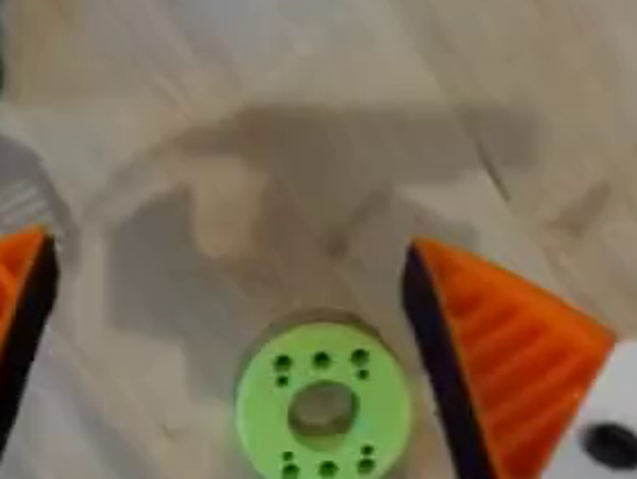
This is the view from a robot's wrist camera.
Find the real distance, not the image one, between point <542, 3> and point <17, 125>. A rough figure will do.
It comes to 27 centimeters.

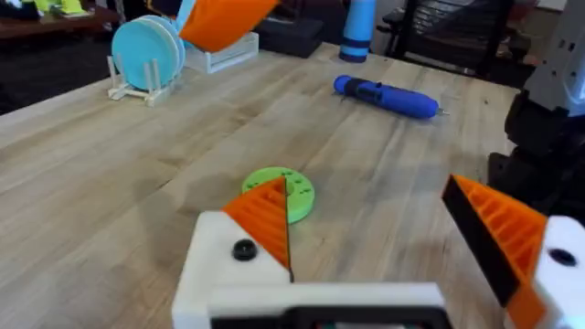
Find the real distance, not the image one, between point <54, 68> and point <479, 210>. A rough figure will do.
It comes to 307 centimeters.

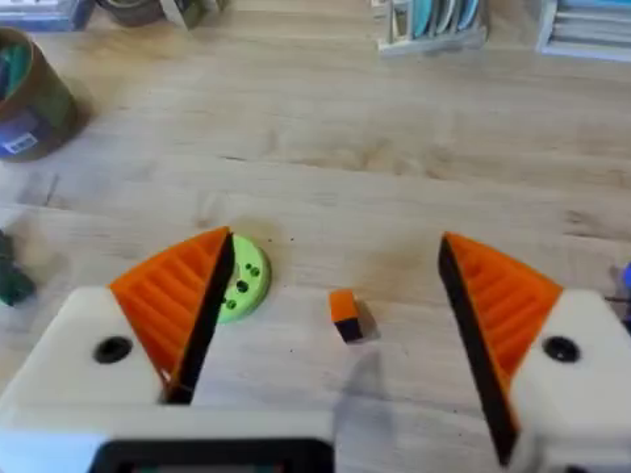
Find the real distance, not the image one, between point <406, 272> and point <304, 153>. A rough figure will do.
It comes to 18 centimeters.

